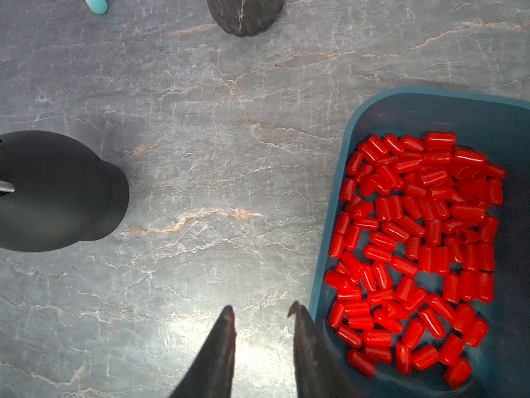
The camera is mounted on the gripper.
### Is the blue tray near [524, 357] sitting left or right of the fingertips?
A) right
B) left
A)

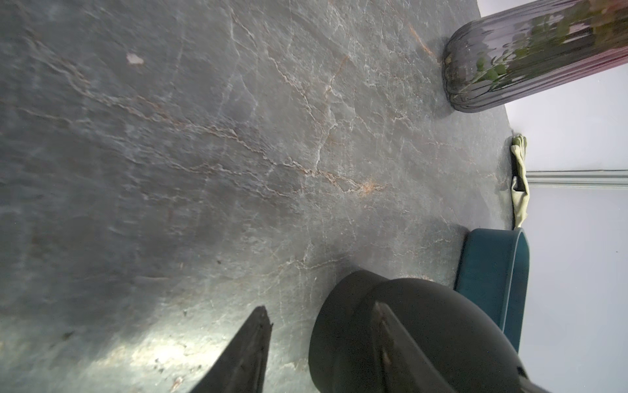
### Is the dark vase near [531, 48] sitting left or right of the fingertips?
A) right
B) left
A)

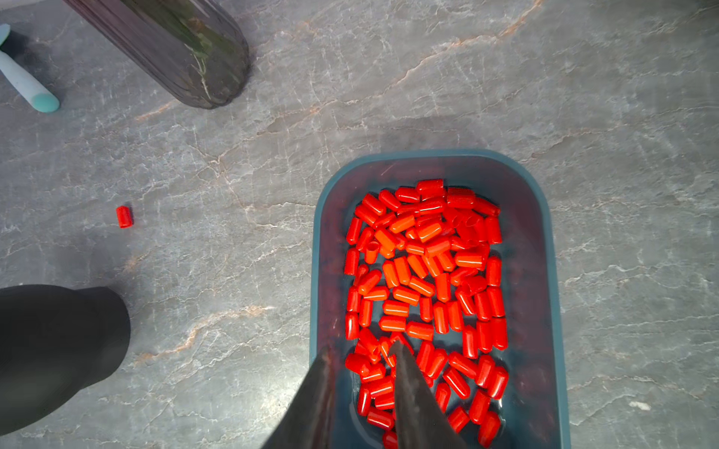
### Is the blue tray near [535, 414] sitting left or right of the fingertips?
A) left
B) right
B)

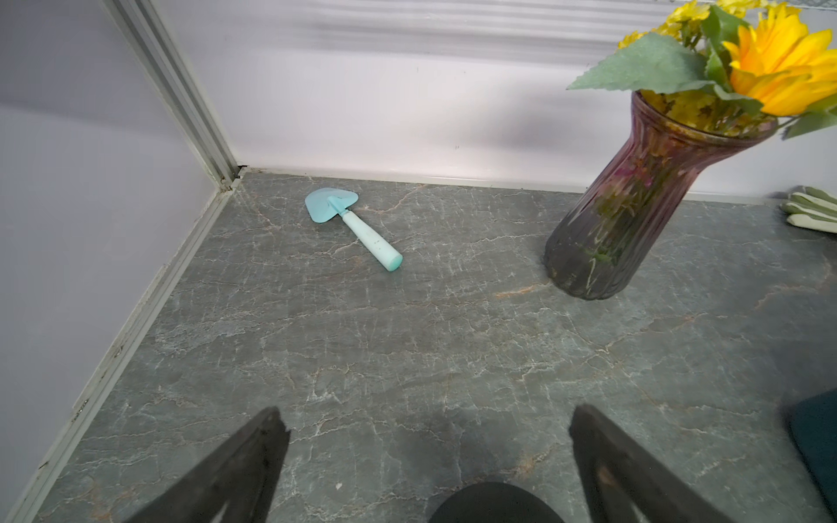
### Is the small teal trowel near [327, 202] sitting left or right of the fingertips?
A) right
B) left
B)

